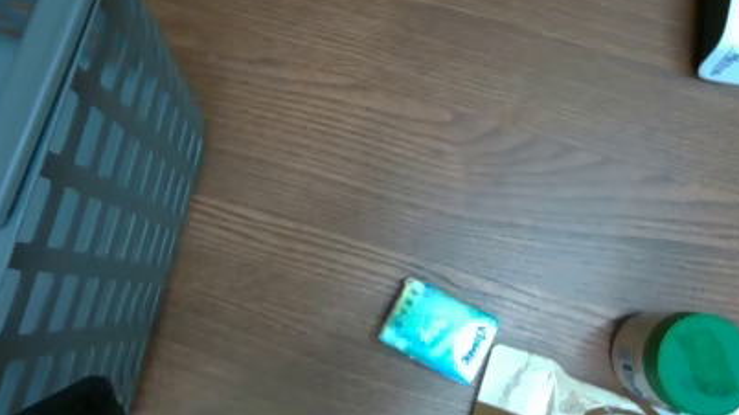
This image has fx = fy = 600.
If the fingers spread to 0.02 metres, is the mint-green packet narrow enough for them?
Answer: nope
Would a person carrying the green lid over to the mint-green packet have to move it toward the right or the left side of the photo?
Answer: left
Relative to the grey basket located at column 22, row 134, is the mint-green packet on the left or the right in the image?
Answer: right
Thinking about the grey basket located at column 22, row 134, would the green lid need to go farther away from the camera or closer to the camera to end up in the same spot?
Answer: closer
